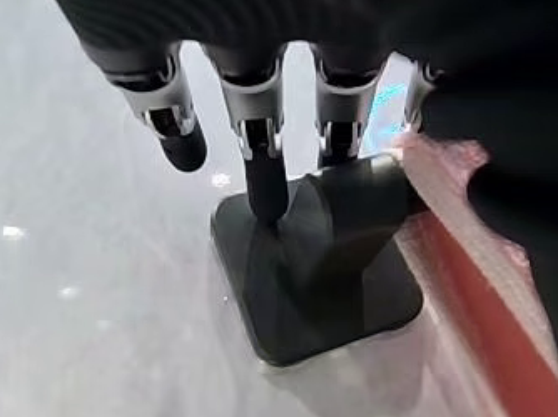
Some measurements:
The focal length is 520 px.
Checking: how far is pixel (244, 329) from my camera right now? Answer in metres. Digits only.
=> 0.215
Estimate the camera's range to pixel (124, 246). Answer in metres. Digits only.
=> 0.228
How far back from the lens is pixel (557, 276)? Answer in metres. Digits only.
=> 0.058
Please report the distance between the lens and pixel (438, 346). Answer in metres. Digits only.
=> 0.215
is pixel (71, 165) further away than 0.6 m from cam
Answer yes or no.
=> No.
